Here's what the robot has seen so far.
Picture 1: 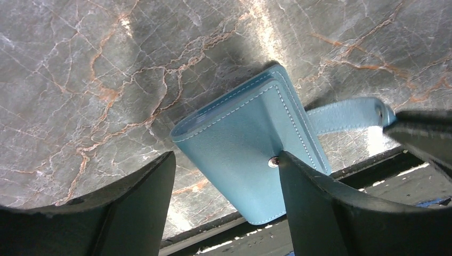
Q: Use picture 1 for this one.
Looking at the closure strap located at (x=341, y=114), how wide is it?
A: About 0.020 meters.
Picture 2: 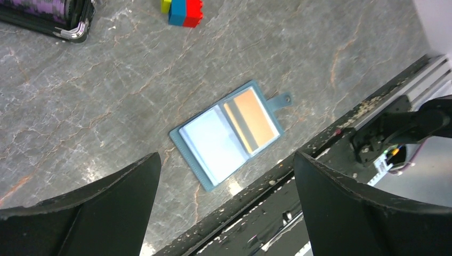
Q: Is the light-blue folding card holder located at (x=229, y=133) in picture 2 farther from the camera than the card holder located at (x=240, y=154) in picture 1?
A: Yep.
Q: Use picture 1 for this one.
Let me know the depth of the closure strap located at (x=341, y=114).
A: About 0.151 meters.
